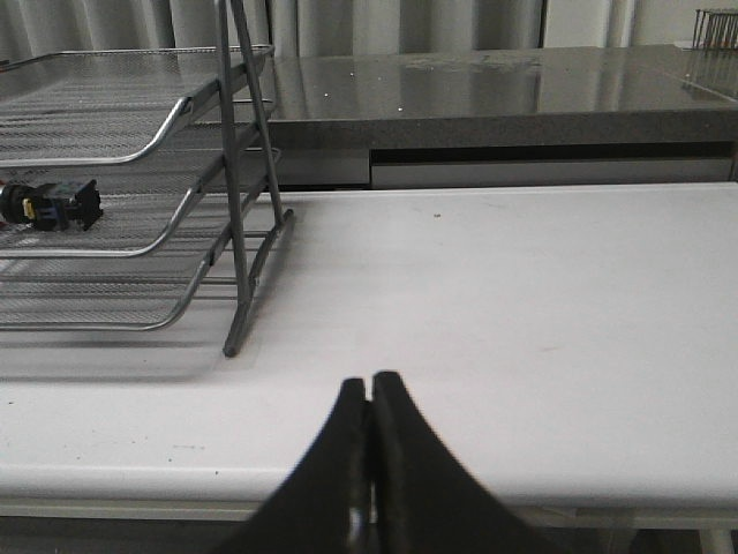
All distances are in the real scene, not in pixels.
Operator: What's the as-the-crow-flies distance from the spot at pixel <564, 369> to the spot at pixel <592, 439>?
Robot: About 6.6 cm
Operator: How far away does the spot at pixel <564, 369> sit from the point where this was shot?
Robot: About 40.8 cm
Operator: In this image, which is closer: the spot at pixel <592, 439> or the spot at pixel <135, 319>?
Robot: The spot at pixel <592, 439>
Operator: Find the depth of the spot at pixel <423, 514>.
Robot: About 6.7 cm
